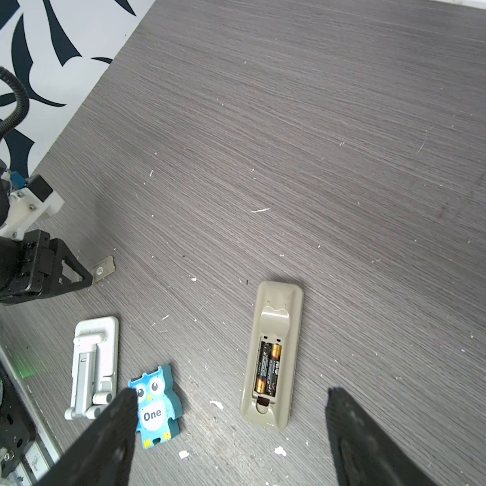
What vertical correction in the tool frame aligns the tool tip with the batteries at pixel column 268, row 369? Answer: 14 cm down.
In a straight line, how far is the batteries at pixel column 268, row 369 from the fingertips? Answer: 19 cm.
